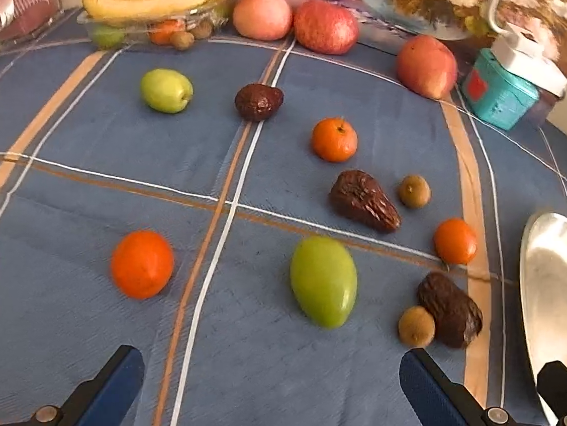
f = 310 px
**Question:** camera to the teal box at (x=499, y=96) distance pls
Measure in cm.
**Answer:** 26.4 centimeters

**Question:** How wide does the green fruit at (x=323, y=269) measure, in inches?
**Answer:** 1.5 inches

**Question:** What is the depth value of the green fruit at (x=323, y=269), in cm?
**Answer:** 16.9 centimeters

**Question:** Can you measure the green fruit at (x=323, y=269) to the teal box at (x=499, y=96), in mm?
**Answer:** 341 millimeters

